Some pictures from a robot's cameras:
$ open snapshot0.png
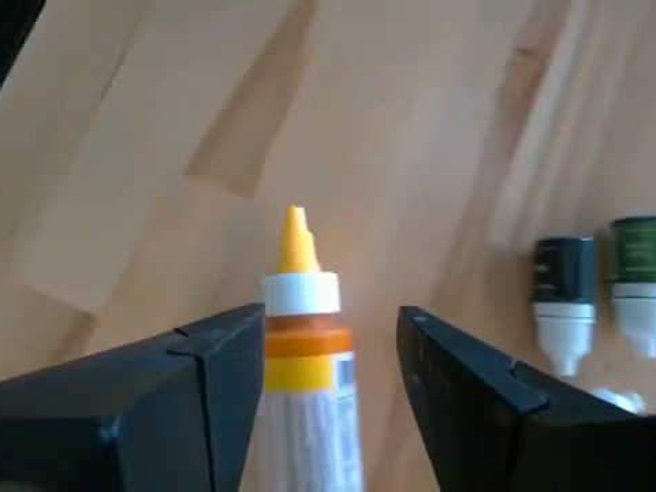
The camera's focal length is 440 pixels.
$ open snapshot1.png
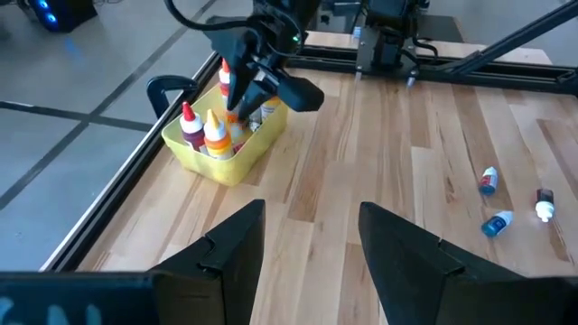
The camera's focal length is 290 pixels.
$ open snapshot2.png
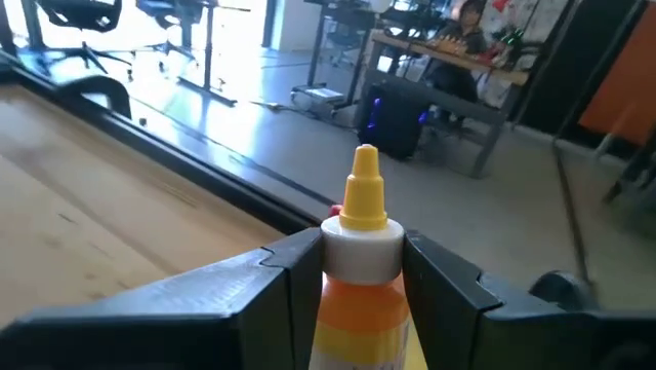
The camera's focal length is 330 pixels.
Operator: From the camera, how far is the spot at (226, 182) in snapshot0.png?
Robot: Looks like 18.6 centimetres.
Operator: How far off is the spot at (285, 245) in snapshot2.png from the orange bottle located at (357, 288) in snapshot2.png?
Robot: Estimated: 2.7 centimetres.
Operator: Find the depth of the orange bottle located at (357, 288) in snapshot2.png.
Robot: The orange bottle located at (357, 288) in snapshot2.png sits about 9.7 centimetres away.
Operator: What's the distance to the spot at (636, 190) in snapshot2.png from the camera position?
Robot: Estimated at 261.8 centimetres.
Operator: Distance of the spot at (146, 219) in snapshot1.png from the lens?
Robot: Around 40.4 centimetres.
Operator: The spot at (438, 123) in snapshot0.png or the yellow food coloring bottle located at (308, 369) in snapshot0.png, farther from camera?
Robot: My answer is the spot at (438, 123) in snapshot0.png.
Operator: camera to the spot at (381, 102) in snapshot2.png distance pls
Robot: Close to 268.8 centimetres.
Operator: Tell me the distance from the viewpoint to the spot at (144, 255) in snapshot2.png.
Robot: Looks like 25.7 centimetres.
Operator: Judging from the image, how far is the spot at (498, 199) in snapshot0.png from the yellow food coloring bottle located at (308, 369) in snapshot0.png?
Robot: roughly 10.2 centimetres
